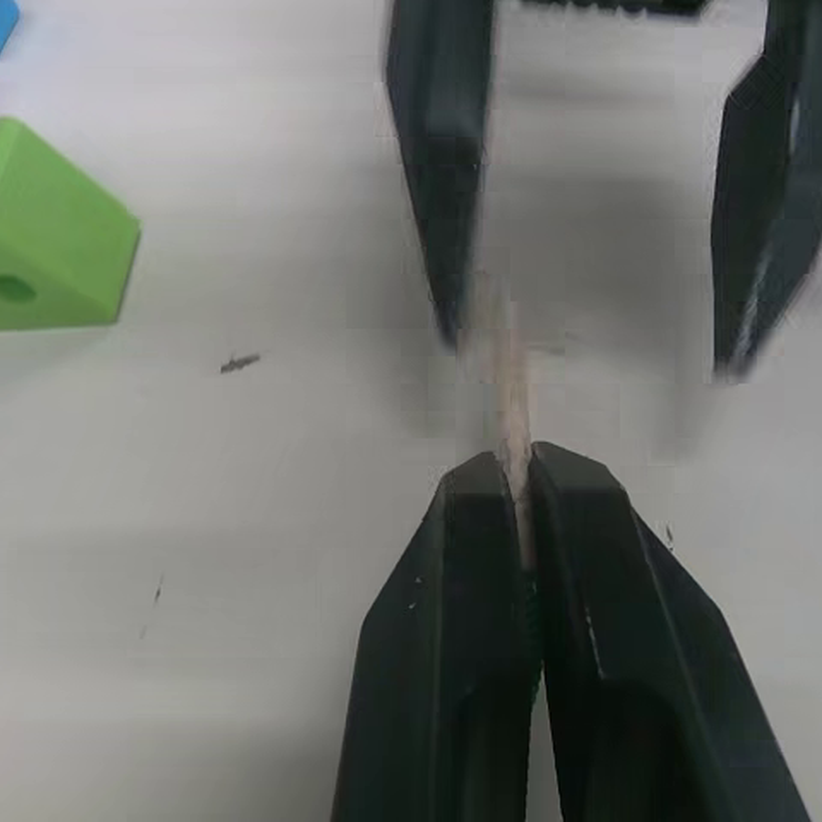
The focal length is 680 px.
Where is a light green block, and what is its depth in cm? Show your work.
Location: (41, 240)
Opposite edges: (41, 328), (47, 145)
Apparent size = √((47 − 41)² + (328 − 145)²) = 183 px
Actual size ≈ 3.5 cm
Depth = focal length × actual size / apparent size = 680 × 3.5 / 183 = 13.0 cm
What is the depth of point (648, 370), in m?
0.123
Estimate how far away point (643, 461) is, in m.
0.112
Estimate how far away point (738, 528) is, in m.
0.105
